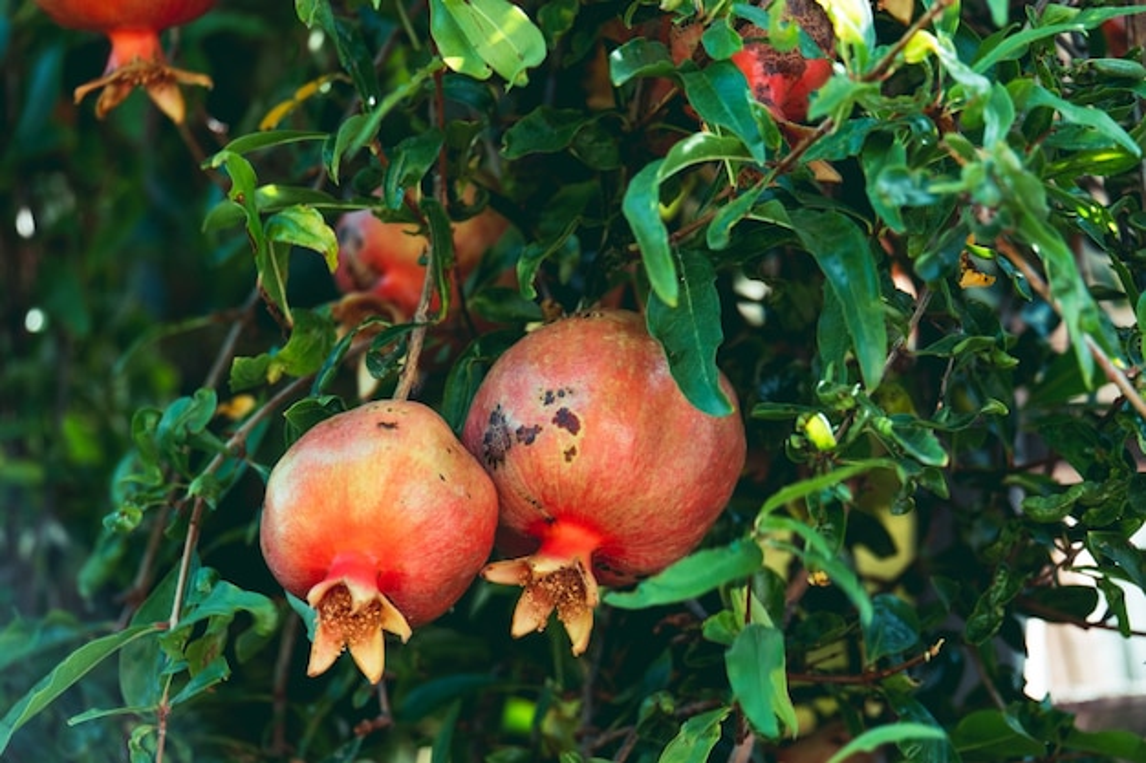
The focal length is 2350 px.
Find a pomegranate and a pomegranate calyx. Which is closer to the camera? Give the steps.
Pomegranate: pixel (594, 463), depth ≈ 66.8 cm
Pomegranate calyx: pixel (147, 81), depth ≈ 81.7 cm
Compare the depths: 66.8 < 81.7
Answer: pomegranate
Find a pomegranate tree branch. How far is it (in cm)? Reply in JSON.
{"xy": [431, 253], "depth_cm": 74.5}
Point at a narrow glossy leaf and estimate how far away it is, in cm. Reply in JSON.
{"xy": [850, 282], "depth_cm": 64.9}
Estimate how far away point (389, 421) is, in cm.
67.1
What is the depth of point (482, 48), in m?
0.68
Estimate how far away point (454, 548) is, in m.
0.66
